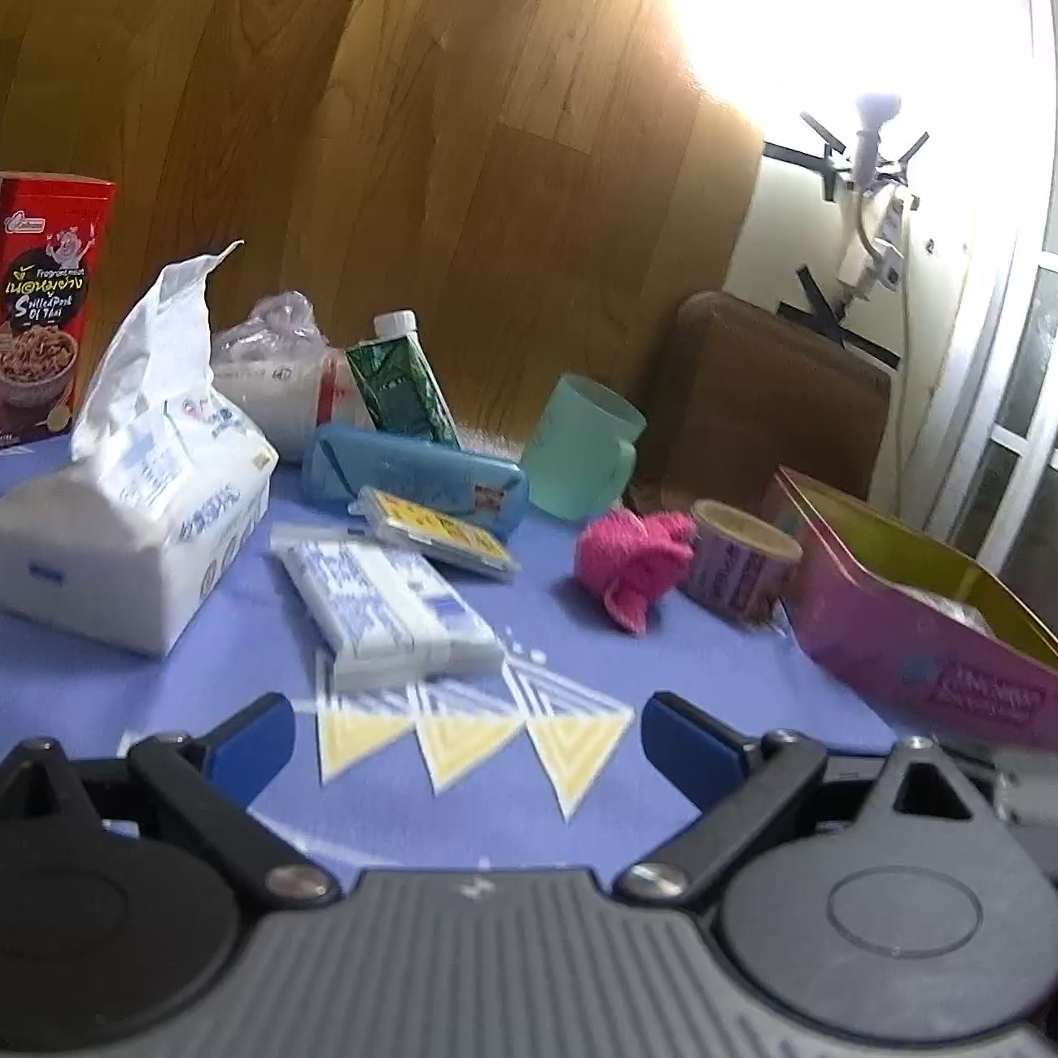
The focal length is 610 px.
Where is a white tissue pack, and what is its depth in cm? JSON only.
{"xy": [395, 626], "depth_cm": 24.4}
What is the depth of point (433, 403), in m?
0.398
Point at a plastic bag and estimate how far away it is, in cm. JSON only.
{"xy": [273, 361], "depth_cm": 40.8}
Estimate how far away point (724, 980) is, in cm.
4.3
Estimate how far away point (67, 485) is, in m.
0.173
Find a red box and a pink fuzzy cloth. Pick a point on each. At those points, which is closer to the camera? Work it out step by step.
Red box: at (34, 233), depth ≈ 26.3 cm
Pink fuzzy cloth: at (631, 560), depth ≈ 32.6 cm
Depths: 26.3 < 32.6
Closer to the camera: red box
